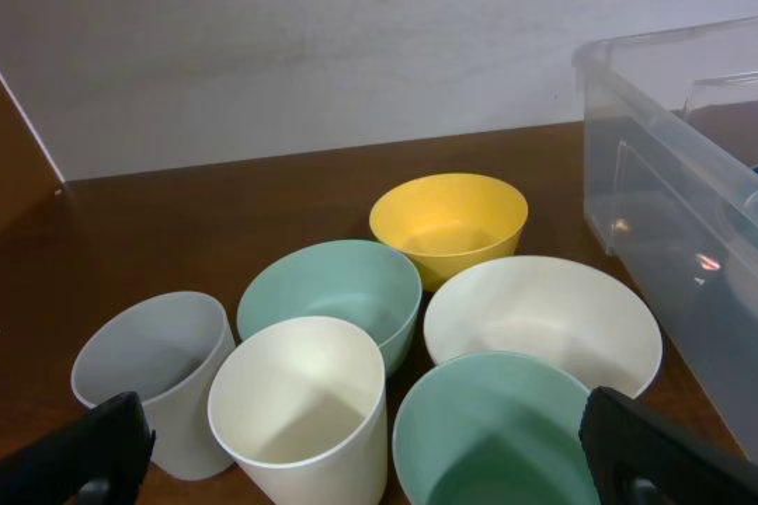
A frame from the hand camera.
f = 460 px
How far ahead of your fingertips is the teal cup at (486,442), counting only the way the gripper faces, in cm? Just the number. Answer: 8.1
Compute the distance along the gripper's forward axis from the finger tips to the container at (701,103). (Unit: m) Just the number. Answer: 0.300
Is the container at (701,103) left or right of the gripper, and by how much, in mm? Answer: right by 259
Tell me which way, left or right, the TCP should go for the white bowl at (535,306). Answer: right
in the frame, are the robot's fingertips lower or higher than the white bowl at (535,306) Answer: lower
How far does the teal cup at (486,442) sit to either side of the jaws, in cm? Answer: right by 5.4
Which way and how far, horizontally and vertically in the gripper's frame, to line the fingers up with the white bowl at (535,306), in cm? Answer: right by 10.7 / down by 8.8
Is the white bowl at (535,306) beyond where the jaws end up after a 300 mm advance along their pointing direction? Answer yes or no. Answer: no
